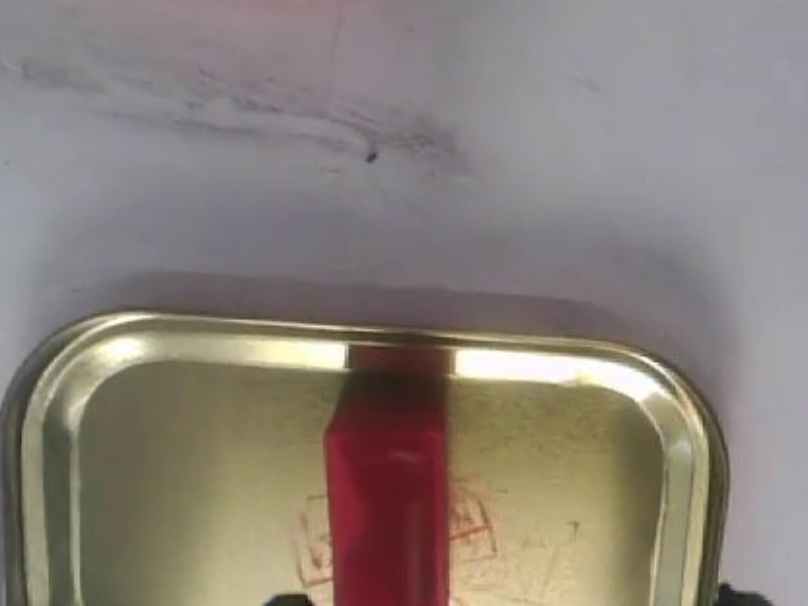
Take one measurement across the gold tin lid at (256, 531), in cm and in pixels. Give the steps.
True size ≈ 13.7 cm
Opposite edges: (1, 516), (716, 560)
Size in the image = √((716 − 1)² + (560 − 516)²) = 716 px
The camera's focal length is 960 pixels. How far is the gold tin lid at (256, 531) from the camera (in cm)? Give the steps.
Depth = focal length × true size / size in the image = 960 × 13.7 / 716 = 18.4 cm
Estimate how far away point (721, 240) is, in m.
0.182
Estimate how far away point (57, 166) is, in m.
0.174
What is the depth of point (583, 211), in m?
0.179
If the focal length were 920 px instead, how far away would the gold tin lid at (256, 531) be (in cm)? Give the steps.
Depth = focal length × true size / size in the image = 920 × 13.7 / 716 = 17.6 cm
